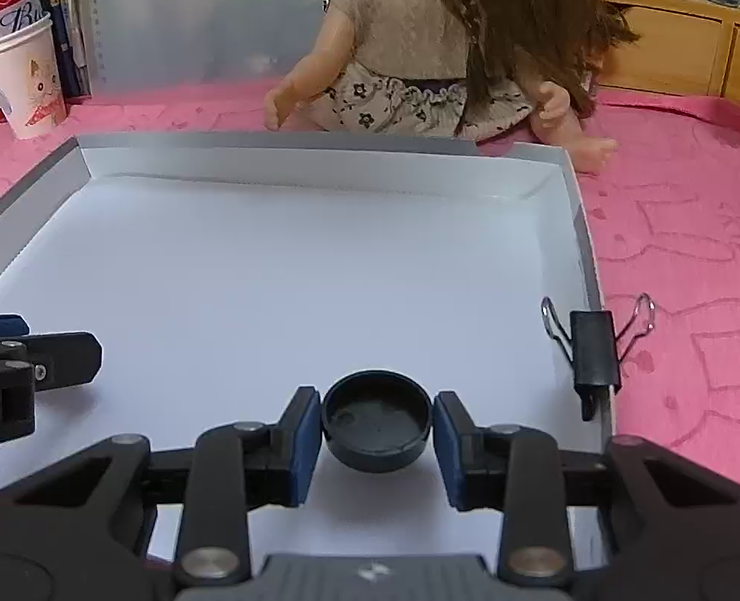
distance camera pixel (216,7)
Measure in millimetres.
Approximately 400 millimetres.
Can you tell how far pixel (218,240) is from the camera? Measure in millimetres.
Approximately 276 millimetres.
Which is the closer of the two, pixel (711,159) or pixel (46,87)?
Pixel (711,159).
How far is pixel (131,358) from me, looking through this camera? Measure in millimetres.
Approximately 221 millimetres.
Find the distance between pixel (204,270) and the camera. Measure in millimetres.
Approximately 260 millimetres.
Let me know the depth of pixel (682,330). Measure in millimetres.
Approximately 218 millimetres.
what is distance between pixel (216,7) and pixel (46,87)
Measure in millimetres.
Approximately 166 millimetres.
